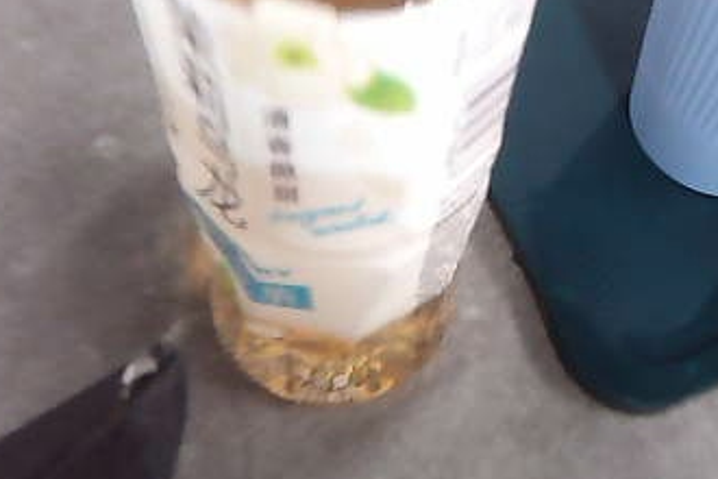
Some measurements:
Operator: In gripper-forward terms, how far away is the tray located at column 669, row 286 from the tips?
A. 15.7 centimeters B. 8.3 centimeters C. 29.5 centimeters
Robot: A. 15.7 centimeters
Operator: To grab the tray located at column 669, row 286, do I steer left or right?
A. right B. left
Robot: A. right
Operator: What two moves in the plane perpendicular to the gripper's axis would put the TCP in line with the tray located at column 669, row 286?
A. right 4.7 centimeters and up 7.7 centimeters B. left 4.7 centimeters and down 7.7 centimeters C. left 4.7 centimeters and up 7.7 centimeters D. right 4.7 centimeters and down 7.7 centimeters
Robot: D. right 4.7 centimeters and down 7.7 centimeters
